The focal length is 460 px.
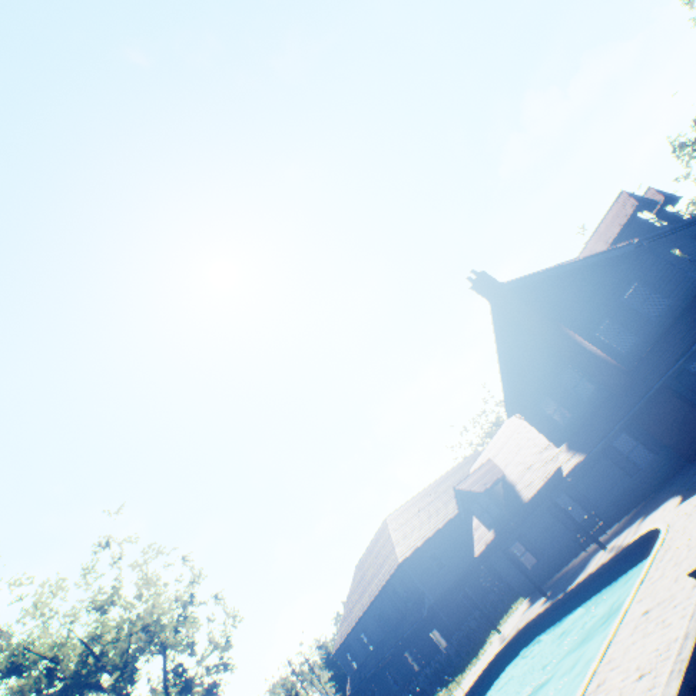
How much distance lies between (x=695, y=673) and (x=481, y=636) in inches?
1150

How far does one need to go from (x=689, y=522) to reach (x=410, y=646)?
31.8m

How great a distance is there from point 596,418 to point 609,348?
337 centimetres

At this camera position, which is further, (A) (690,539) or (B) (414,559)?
(B) (414,559)

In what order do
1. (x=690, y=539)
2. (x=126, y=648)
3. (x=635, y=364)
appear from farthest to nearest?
(x=126, y=648) > (x=635, y=364) > (x=690, y=539)

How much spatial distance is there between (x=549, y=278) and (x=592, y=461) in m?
9.21

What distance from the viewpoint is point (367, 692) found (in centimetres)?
4543

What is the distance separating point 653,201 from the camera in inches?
990

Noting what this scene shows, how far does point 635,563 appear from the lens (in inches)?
677

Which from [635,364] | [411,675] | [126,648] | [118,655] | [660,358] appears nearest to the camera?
[660,358]

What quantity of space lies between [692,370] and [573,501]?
30.1 feet

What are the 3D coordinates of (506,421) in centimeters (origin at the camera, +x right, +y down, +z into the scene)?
(1084, 492, 3132)

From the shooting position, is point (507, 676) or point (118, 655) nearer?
point (507, 676)

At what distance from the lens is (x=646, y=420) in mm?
19636

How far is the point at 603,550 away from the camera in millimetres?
19936

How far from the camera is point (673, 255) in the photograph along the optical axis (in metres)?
19.3

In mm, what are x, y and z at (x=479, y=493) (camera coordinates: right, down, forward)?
(7943, 8639, 27854)

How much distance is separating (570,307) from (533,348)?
2.90 metres

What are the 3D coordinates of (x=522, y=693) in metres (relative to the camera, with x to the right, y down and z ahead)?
(7.92, 15.55, 21.35)

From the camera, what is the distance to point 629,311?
766 inches

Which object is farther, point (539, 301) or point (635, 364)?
point (539, 301)

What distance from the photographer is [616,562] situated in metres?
17.7

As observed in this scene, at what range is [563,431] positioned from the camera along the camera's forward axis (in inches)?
914
